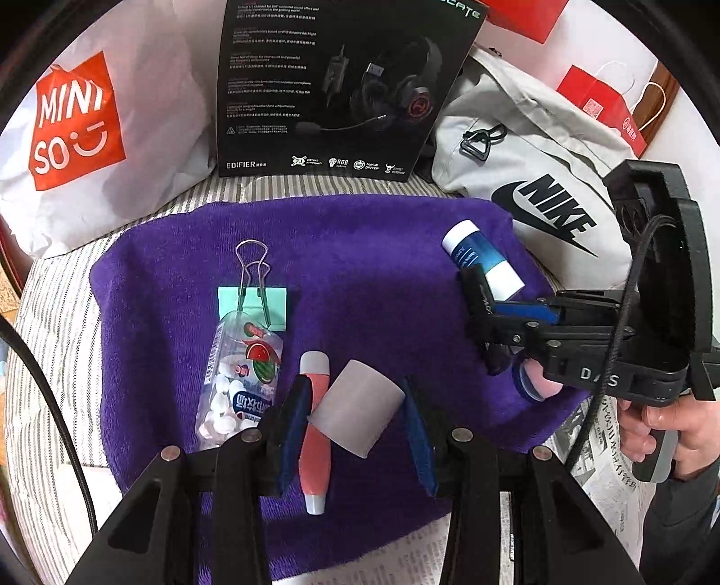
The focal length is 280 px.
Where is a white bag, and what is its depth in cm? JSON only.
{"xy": [551, 163], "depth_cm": 21.1}
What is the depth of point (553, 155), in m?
0.209
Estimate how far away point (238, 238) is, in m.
0.171
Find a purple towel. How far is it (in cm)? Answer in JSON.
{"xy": [366, 271], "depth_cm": 20.2}
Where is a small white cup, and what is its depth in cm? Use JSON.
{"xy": [358, 407], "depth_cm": 9.6}
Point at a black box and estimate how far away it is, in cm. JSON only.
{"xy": [326, 86], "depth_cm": 17.3}
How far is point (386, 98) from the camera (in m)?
0.194
